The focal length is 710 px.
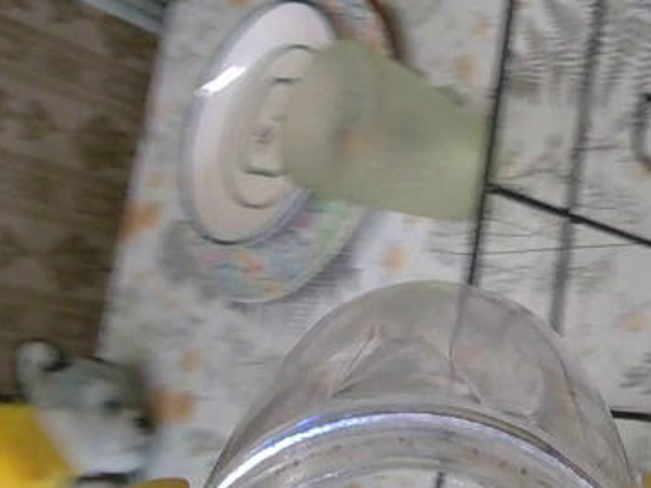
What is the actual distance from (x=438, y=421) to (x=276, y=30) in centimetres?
54.5

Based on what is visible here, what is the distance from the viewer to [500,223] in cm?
40.5

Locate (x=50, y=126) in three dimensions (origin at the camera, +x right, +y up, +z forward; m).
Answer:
(-0.303, 0.130, 0.821)

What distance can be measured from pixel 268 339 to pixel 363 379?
468 millimetres

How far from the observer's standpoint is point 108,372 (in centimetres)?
65.6

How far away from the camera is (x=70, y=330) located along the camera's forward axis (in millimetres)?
828

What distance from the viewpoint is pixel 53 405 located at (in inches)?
23.98

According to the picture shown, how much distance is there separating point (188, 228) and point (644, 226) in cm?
44.8

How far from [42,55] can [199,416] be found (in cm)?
46.3

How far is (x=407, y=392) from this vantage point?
8.2 cm

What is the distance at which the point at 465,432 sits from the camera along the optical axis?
7.3 centimetres

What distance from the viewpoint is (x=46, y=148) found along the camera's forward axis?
0.82 m

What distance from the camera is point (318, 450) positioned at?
0.249ft

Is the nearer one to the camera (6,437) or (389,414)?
(389,414)

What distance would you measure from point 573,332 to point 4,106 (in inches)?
26.37

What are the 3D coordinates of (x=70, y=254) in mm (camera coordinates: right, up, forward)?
(-284, -11, 831)

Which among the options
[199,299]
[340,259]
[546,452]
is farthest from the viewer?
[199,299]

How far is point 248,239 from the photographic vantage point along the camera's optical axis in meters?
0.54

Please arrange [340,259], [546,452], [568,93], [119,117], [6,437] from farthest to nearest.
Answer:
[119,117], [340,259], [568,93], [6,437], [546,452]

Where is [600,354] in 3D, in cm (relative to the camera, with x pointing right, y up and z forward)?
(13.6, -5.4, 33.8)

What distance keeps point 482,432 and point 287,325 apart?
467 millimetres

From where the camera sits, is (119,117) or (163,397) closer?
(163,397)
